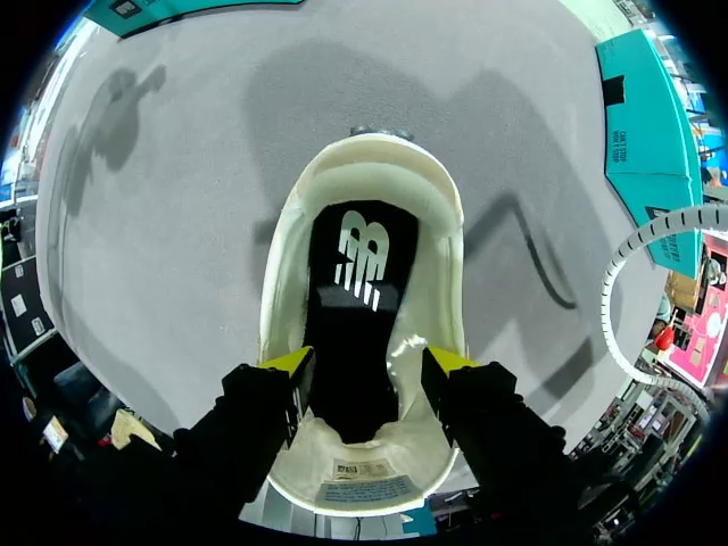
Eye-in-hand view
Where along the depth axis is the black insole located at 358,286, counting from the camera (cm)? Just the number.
14.8
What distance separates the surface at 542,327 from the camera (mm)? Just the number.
215
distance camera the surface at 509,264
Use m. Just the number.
0.194
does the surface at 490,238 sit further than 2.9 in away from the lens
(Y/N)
Y
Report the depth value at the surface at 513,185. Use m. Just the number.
0.178
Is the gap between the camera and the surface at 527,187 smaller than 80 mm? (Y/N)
N
